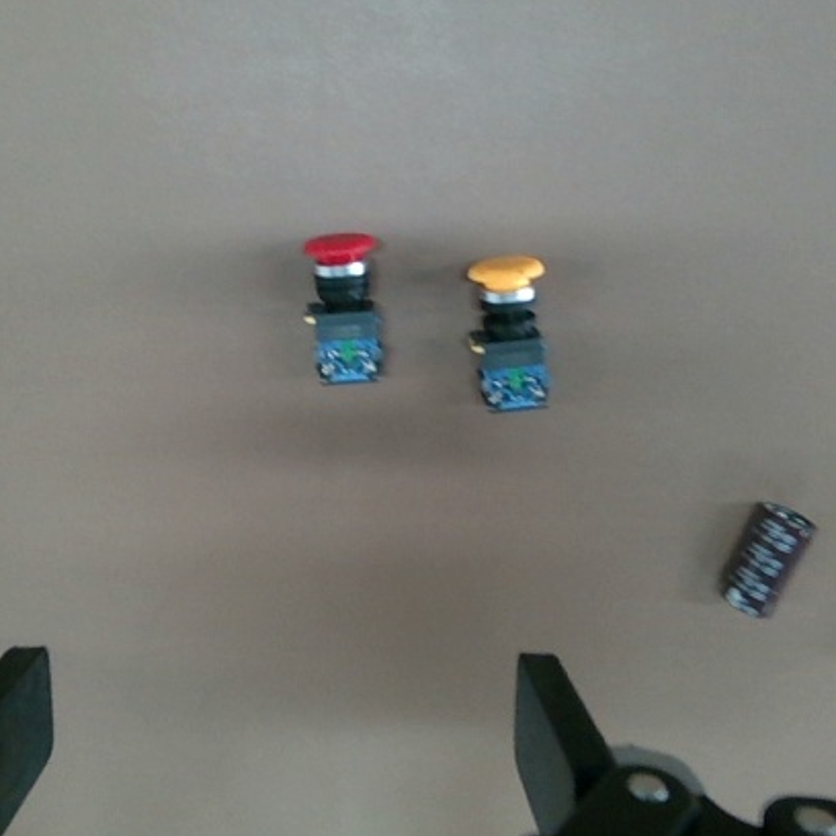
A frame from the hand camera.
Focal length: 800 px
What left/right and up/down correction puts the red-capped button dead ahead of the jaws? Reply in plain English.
Needs 0.007 m to the right and 0.100 m up to point at the red-capped button.
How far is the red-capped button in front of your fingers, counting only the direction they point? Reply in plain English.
Approximately 0.264 m.
